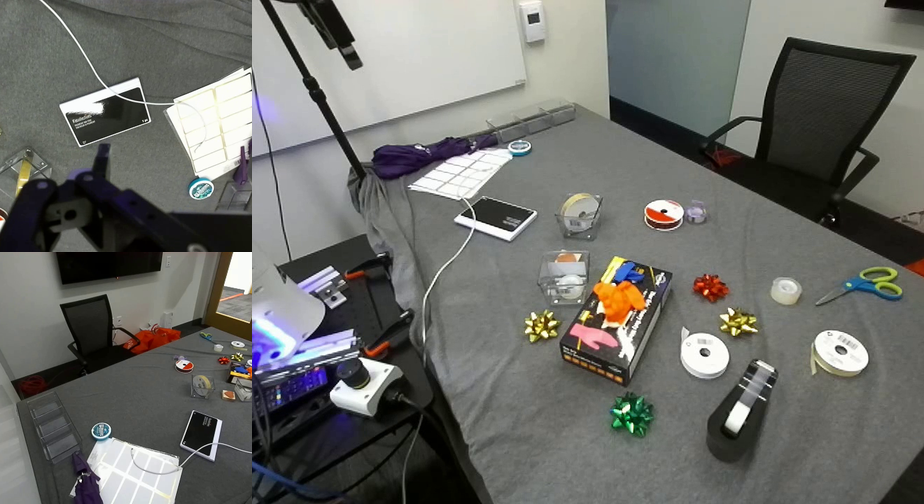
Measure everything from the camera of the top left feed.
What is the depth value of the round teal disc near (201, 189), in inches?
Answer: Around 32 inches.
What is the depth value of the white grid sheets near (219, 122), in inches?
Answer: Around 28 inches.
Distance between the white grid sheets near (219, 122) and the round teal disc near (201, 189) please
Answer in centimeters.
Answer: Just about 23 centimeters.
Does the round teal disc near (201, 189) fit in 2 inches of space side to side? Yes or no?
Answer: No.
